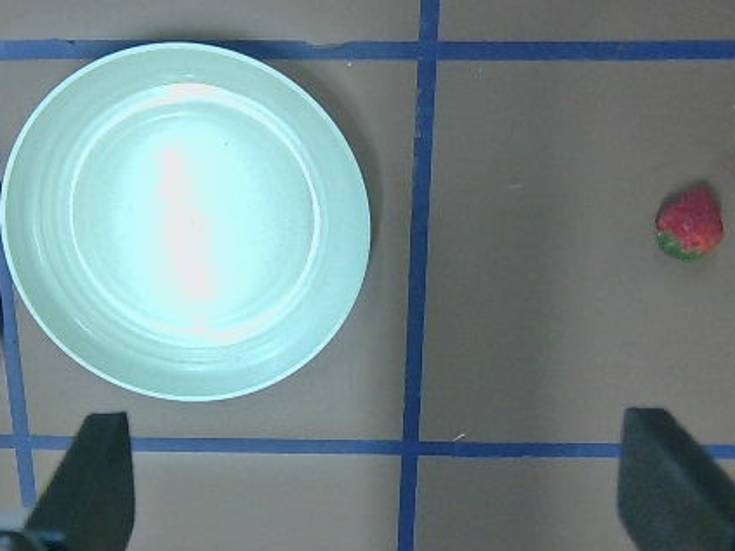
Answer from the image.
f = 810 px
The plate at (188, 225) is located 303mm from the end effector's fingertips.
